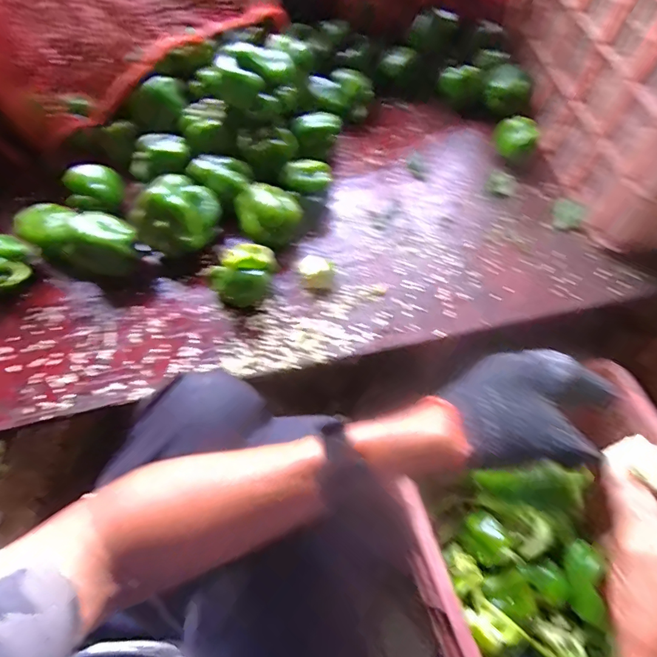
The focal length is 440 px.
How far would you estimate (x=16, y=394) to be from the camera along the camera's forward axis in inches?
21.33

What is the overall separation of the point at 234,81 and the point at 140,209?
216 millimetres

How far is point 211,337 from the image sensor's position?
564 millimetres

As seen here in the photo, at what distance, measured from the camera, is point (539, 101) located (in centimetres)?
71.4

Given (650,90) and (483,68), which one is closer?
(650,90)

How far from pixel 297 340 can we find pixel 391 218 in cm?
23.7

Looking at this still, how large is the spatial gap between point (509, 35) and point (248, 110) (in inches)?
19.97

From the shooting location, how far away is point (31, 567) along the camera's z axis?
9.77 inches

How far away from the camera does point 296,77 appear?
64.8cm

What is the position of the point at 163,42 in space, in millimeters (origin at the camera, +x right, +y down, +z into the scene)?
(-229, -395, 611)

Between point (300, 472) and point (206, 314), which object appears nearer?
point (300, 472)

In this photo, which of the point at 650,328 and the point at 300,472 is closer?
the point at 300,472

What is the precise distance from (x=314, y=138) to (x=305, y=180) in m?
0.107

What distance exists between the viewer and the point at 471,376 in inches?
13.17

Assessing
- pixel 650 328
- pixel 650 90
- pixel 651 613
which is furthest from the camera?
pixel 650 328

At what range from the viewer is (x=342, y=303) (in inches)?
23.01

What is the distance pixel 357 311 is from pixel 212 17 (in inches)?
18.85

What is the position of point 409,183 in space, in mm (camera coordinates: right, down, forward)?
(128, -228, 696)

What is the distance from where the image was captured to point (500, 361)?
332 millimetres

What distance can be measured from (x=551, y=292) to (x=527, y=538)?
0.349 meters

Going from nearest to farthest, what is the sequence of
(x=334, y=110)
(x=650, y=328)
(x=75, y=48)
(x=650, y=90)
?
(x=650, y=90), (x=75, y=48), (x=334, y=110), (x=650, y=328)

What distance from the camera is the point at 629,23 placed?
1.679 ft

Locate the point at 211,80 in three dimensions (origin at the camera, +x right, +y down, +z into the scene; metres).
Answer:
(-0.162, -0.343, 0.611)
